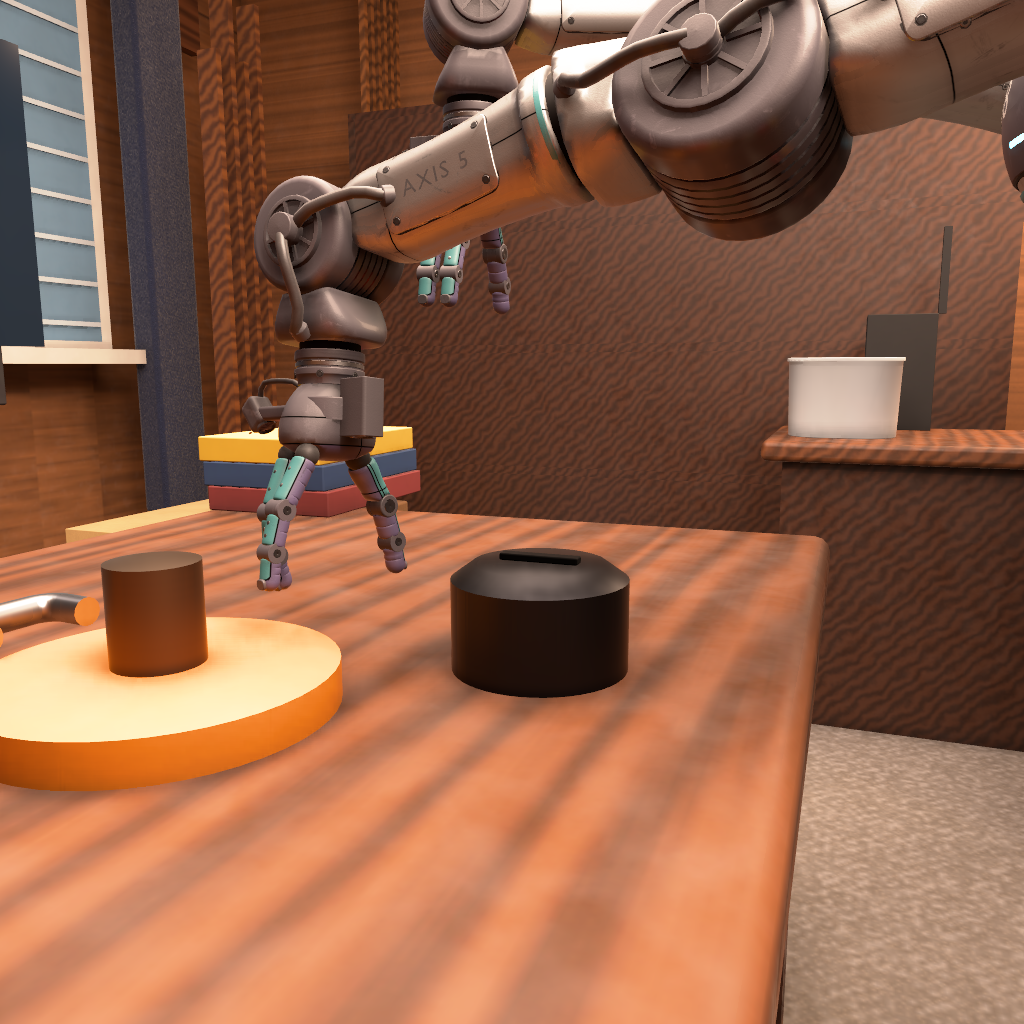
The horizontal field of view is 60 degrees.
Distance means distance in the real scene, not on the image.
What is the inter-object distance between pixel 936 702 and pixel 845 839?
60.2cm

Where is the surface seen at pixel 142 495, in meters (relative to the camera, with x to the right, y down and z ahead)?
(-1.519, -0.068, 3.619)

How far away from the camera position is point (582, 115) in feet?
1.24

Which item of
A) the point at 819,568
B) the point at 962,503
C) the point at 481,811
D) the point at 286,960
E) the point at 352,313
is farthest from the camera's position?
the point at 962,503

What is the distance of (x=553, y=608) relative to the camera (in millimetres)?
427

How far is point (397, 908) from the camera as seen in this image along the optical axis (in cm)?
26.6

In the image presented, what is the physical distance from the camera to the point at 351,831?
31.0 cm

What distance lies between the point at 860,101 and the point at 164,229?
3.28m

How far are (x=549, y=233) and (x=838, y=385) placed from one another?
1.36m

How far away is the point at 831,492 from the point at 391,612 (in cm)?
177.8

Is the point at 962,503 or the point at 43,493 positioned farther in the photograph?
the point at 43,493

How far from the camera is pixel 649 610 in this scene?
58.8 cm

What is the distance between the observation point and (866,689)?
218.1 centimetres

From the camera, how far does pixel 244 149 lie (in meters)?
2.96

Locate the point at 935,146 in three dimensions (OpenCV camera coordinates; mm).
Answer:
(1287, -1111, 2676)

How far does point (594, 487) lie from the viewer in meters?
3.23

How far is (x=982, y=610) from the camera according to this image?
2.06 m

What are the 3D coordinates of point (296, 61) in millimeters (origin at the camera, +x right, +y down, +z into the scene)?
(-970, -2028, 3964)

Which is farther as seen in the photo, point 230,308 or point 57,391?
point 57,391

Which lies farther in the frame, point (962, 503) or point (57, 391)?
point (57, 391)

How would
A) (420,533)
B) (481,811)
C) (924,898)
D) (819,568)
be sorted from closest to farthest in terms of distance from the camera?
(481,811), (819,568), (420,533), (924,898)

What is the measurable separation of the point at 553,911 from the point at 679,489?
9.576 ft

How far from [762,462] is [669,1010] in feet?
9.55
